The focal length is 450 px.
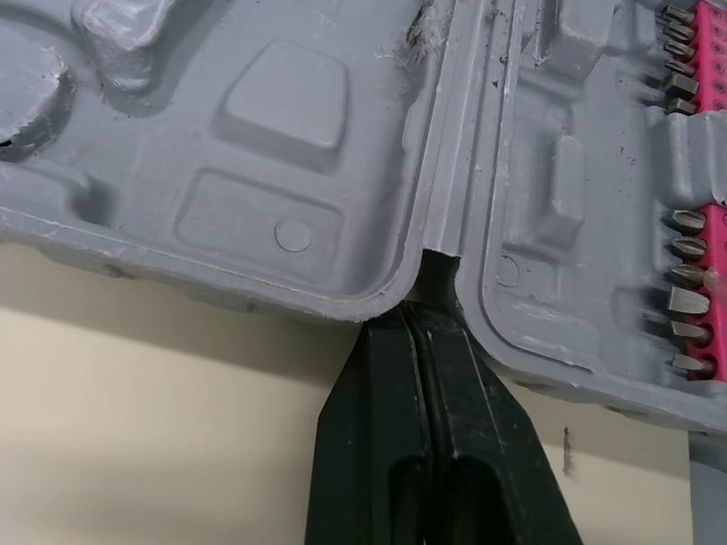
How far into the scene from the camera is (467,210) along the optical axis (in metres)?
0.09

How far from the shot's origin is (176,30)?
0.10m

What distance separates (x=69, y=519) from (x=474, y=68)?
0.12m

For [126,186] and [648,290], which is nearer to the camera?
[126,186]

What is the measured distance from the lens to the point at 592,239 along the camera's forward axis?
4.63 inches

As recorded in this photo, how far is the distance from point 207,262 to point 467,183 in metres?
0.05

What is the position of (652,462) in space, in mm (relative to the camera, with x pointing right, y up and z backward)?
(73, -47, -112)

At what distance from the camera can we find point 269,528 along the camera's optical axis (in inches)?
3.34

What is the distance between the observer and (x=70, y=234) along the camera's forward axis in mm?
69

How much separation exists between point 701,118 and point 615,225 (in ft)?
0.13

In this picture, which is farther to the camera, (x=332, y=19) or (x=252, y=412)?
(x=332, y=19)

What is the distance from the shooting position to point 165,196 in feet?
0.30

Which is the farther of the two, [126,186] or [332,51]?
[332,51]

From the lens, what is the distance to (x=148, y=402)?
3.45 inches

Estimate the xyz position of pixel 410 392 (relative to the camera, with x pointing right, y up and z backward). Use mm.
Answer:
(7, -17, -65)

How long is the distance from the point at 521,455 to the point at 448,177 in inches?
2.17

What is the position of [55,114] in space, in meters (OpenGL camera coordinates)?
(-0.061, 0.032, -0.087)

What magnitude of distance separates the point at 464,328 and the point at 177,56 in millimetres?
86

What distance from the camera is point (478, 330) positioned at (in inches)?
3.19

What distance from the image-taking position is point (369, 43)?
0.12 m

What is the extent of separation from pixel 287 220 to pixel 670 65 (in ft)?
0.43
